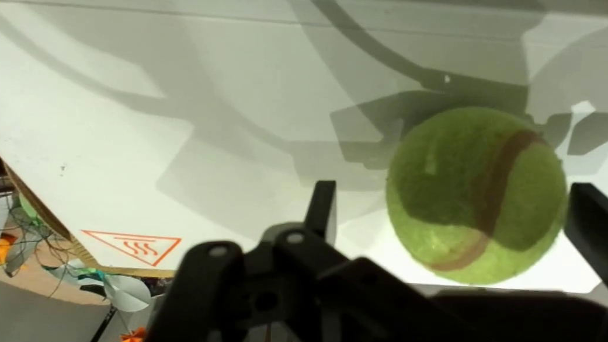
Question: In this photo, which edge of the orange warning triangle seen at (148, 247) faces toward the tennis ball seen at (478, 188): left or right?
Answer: right

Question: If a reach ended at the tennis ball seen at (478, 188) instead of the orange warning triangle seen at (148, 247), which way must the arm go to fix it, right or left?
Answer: left

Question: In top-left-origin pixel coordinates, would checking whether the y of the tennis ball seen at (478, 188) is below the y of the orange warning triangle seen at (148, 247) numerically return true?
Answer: yes

